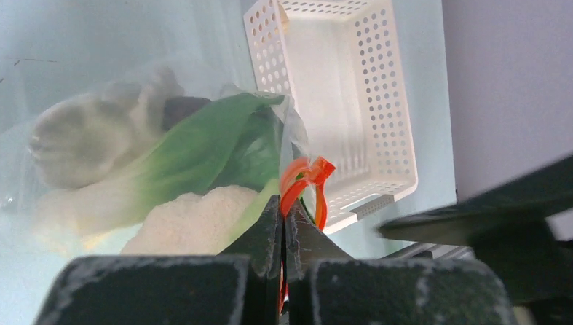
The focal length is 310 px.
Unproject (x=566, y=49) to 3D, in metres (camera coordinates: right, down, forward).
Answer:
(0.537, -0.217, 0.592)

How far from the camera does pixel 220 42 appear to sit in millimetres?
382

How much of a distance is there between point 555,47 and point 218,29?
65.2 centimetres

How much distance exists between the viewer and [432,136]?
656mm

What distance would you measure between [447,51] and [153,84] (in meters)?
0.720

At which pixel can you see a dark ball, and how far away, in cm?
(184,106), 35.0 cm

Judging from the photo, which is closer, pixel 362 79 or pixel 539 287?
pixel 539 287

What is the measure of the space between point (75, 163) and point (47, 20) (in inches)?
5.18

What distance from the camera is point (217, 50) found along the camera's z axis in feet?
1.245

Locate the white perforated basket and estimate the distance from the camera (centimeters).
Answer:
(328, 77), 47.9 centimeters

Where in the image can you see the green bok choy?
[196,154]

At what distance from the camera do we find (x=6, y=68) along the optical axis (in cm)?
26.8

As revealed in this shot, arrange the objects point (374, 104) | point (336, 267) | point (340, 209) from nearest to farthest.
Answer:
1. point (336, 267)
2. point (340, 209)
3. point (374, 104)

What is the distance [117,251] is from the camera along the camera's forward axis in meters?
0.299

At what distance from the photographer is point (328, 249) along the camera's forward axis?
84mm

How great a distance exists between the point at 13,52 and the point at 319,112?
13.69 inches

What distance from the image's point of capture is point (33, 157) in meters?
0.277

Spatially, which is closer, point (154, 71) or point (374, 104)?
point (154, 71)

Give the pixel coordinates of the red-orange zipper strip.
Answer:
(306,175)

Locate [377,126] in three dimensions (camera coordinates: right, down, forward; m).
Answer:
(0.146, -0.058, 0.501)

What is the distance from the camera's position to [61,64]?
11.42 inches
